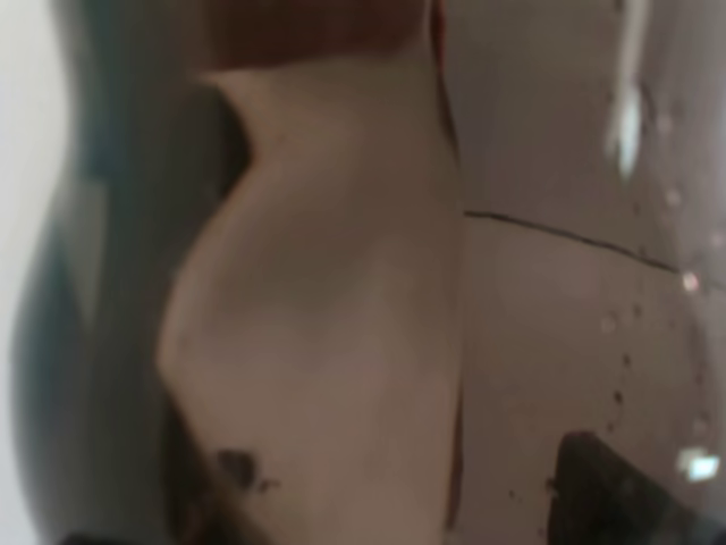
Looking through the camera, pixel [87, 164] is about 23.7 cm away.
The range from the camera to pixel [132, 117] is 24.2 cm.
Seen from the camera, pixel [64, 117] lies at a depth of 22.7 cm.
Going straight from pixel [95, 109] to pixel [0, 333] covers 8.0 cm.
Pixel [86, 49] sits 22.7 cm from the camera.
